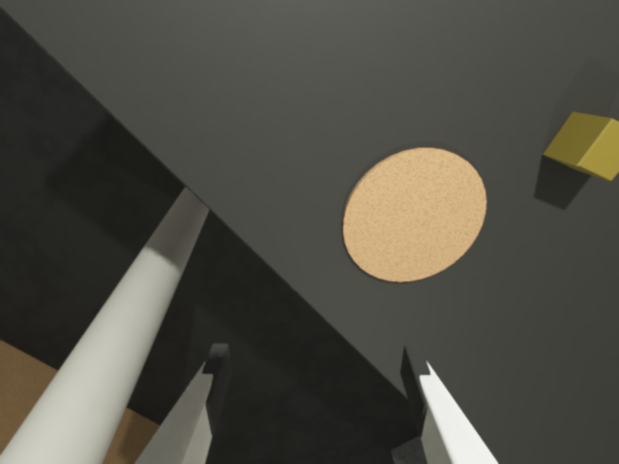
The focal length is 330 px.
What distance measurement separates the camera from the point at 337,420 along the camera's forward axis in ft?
5.14

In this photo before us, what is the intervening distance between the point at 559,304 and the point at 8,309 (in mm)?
1494

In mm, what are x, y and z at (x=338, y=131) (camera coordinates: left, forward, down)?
(-18, 202, -61)

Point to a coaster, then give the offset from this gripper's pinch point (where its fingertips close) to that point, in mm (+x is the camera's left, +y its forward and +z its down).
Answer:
(414,214), offset (-71, 109, -59)

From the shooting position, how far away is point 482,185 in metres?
0.22

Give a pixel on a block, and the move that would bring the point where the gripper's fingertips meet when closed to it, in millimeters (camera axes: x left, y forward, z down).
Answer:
(588, 145), offset (-162, 73, -97)

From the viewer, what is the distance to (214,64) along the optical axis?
7.05 inches

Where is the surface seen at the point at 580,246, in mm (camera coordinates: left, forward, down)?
(-216, 263, 11)

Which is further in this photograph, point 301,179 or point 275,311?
point 275,311

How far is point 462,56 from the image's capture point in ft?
0.62

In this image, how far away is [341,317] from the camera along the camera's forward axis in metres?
0.27

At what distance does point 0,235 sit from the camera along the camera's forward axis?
98.7 centimetres

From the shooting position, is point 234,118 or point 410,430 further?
point 410,430

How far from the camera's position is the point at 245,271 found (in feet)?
3.71

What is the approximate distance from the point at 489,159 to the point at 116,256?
1.12 meters

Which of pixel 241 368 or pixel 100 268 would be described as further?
pixel 241 368

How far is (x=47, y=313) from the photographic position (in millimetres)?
1131

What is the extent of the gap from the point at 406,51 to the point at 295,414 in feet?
5.36

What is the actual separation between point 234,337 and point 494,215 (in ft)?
3.89
